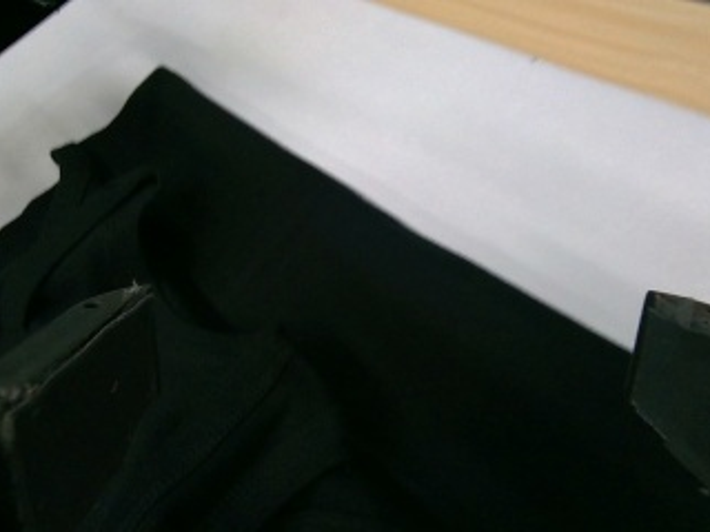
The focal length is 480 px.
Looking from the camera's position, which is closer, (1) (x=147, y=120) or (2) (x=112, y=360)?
(2) (x=112, y=360)

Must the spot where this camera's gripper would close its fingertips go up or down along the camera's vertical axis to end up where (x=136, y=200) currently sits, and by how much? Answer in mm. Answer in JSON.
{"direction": "up", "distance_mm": 37}

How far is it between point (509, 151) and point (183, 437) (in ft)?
0.636

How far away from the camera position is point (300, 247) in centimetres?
23.0

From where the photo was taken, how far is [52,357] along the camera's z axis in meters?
0.063

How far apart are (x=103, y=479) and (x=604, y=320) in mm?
173

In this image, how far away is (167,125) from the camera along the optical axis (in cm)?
30.1

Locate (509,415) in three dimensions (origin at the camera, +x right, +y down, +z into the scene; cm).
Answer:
(5.4, 5.3, 17.1)

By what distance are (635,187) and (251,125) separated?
203 millimetres

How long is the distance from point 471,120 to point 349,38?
10.9cm

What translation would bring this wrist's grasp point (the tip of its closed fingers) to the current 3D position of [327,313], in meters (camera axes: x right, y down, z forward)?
(-0.018, 0.014, 0.097)

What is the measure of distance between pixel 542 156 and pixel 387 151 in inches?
2.94

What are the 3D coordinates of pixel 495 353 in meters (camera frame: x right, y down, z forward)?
(0.053, 0.033, 0.182)

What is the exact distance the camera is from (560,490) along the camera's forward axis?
0.156m

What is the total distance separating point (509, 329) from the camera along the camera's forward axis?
0.607 ft

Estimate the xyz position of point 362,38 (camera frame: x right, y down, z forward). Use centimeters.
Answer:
(0.5, -14.1, 29.8)

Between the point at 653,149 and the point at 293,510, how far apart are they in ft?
0.689

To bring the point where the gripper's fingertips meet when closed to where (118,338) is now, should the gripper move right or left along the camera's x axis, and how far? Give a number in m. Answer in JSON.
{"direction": "left", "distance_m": 0.043}

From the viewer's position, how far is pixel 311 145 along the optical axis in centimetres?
26.5

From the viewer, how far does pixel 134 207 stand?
21.6 cm

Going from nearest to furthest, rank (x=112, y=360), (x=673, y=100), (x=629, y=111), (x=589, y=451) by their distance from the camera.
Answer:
(x=112, y=360), (x=589, y=451), (x=629, y=111), (x=673, y=100)

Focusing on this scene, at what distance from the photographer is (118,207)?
0.220m

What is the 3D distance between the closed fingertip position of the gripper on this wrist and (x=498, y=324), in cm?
9.1

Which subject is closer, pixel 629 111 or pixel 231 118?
pixel 629 111

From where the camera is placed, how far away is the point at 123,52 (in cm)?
36.6

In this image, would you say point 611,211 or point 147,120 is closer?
point 611,211

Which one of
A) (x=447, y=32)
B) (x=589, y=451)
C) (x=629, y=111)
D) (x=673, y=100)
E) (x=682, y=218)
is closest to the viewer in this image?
(x=589, y=451)
